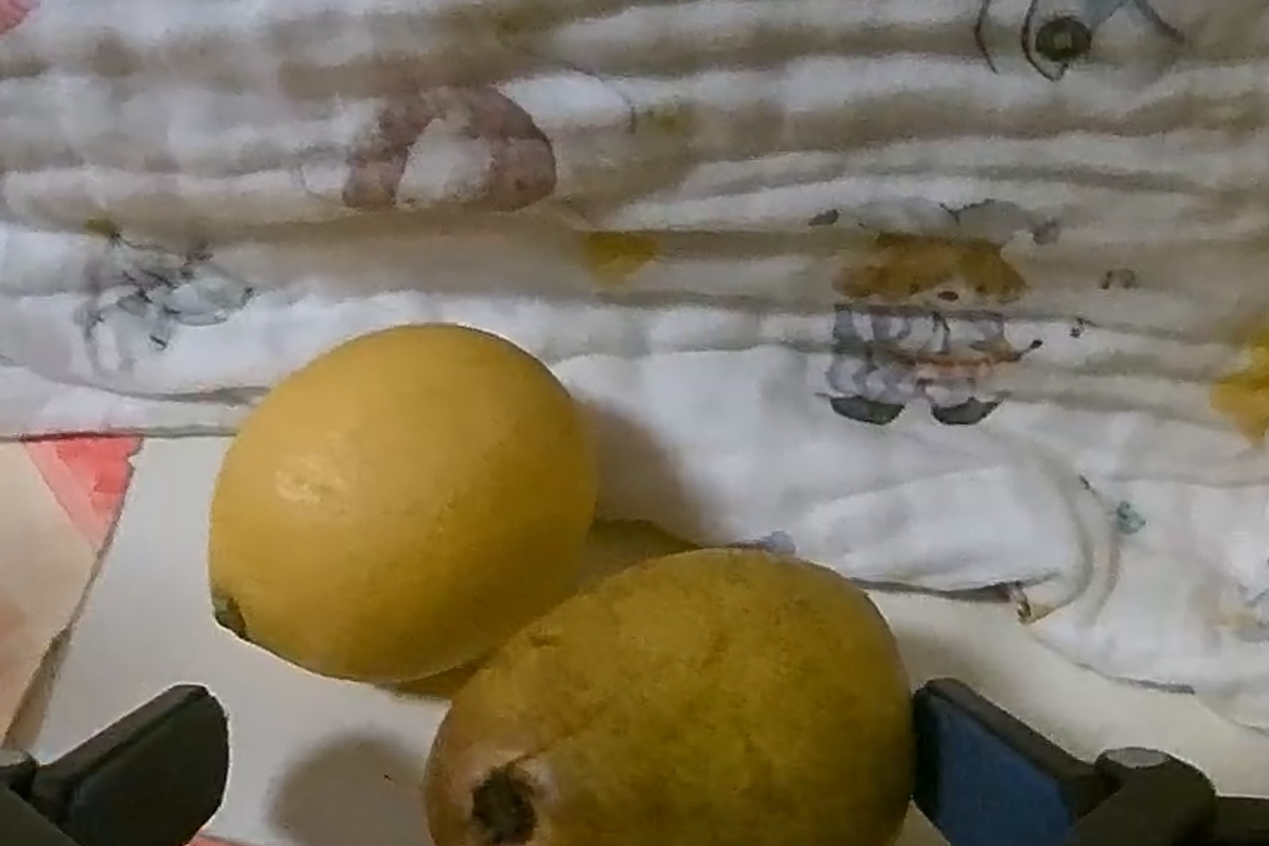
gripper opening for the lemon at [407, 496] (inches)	2.2
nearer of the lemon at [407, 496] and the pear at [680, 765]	pear
